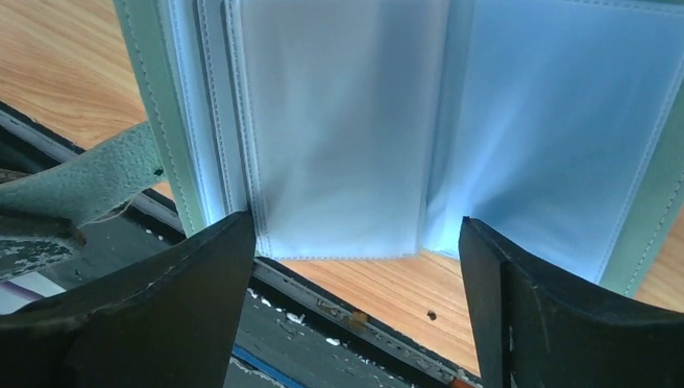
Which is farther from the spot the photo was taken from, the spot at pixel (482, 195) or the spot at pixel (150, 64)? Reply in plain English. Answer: Comparing the spot at pixel (482, 195) with the spot at pixel (150, 64), the object at greater depth is the spot at pixel (482, 195).
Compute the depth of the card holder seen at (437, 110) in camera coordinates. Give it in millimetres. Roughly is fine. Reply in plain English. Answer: From the look of it, the card holder seen at (437, 110) is 128 millimeters from the camera.
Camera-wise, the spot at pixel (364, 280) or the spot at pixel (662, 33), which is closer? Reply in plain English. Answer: Between the spot at pixel (662, 33) and the spot at pixel (364, 280), the nearer to the camera turns out to be the spot at pixel (662, 33).
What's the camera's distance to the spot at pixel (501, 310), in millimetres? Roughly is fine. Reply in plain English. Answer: The range from the camera to the spot at pixel (501, 310) is 98 millimeters.
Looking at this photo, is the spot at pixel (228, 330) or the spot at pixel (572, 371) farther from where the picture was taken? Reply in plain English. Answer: Between the spot at pixel (228, 330) and the spot at pixel (572, 371), the greater distance from the camera belongs to the spot at pixel (228, 330).
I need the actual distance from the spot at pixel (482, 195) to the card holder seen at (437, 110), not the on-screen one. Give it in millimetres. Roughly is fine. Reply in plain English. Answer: From the spot at pixel (482, 195) to the card holder seen at (437, 110) it is 33 millimeters.
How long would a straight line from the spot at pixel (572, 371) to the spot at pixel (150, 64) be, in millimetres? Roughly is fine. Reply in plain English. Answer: In the real scene, the spot at pixel (572, 371) and the spot at pixel (150, 64) are separated by 116 millimeters, point to point.
